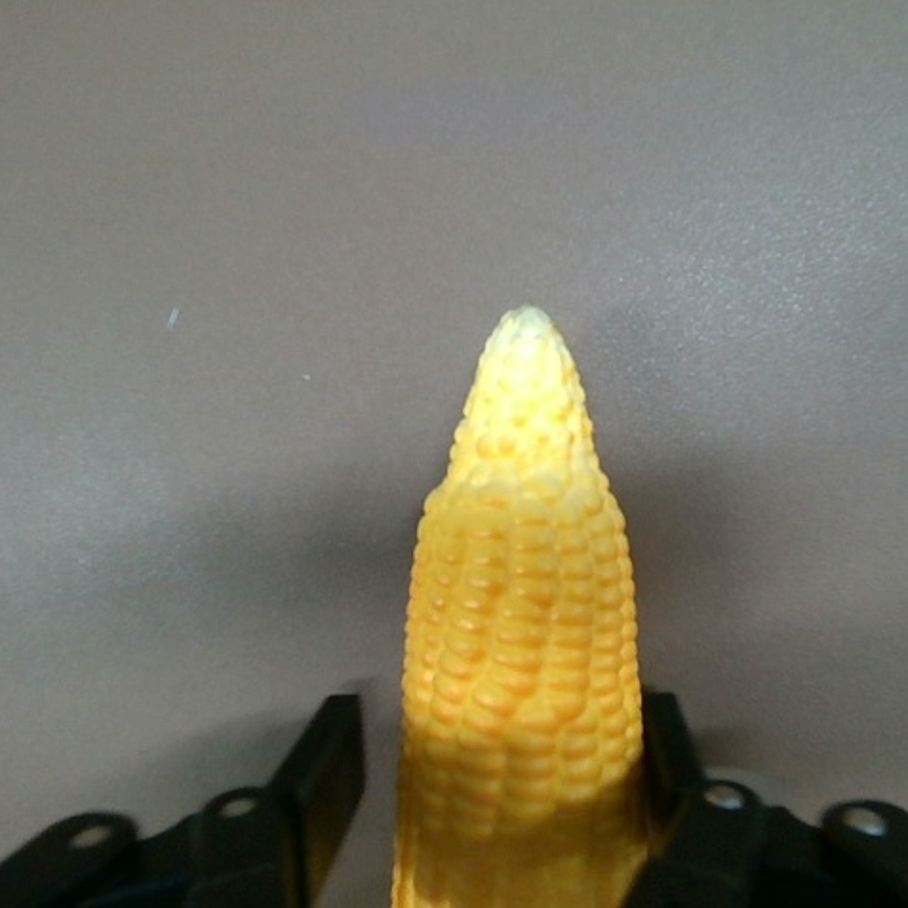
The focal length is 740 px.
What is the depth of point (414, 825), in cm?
13.1
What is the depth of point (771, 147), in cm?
14.6
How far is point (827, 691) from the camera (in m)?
0.152
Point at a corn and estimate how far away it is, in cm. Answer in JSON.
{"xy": [522, 731], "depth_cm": 12.3}
